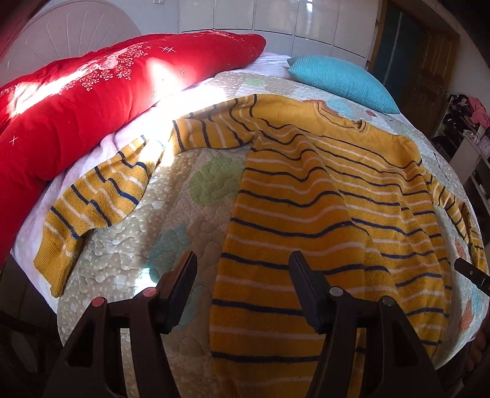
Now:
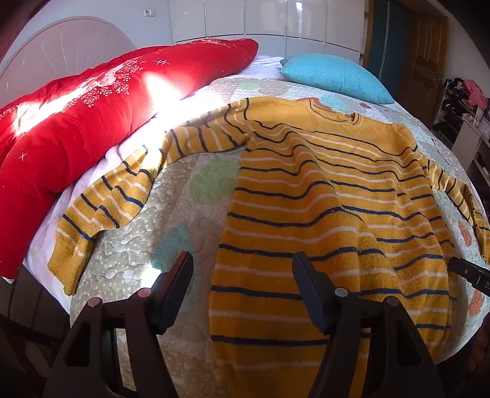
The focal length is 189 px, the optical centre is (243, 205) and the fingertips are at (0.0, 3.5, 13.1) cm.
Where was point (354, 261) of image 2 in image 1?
[361, 278]
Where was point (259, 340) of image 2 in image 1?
[262, 358]
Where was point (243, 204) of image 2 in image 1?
[247, 209]
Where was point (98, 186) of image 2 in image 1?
[90, 177]
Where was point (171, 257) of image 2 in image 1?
[168, 263]
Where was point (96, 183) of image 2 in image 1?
[88, 174]
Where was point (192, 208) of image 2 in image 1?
[191, 209]
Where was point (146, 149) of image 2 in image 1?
[144, 140]
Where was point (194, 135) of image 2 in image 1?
[197, 129]
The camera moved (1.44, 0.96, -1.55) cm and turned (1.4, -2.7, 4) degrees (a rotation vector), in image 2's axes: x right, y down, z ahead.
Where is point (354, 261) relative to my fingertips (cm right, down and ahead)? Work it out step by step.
In image 1: (361, 278)
Lens distortion: too large to triangulate
Depth ≈ 13.8 cm
Right of the camera ≈ 9.6 cm
Down from the camera ≈ 4.9 cm
From the fingertips = (right, down, depth) − fingertips = (9.6, 4.9, 13.8) − (0.0, 3.5, 13.1) = (9.6, 1.4, 0.7) cm
Would closing now pinch that exact spot? no
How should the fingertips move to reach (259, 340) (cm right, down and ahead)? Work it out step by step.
In image 1: (262, 358)
Lens distortion: too large to triangulate
Depth ≈ 11.4 cm
Right of the camera ≈ 1.2 cm
Down from the camera ≈ 10.1 cm
From the fingertips = (right, down, depth) − fingertips = (1.2, 10.1, 11.4) − (0.0, 3.5, 13.1) = (1.2, 6.6, -1.7) cm
Would closing now pinch that exact spot? no
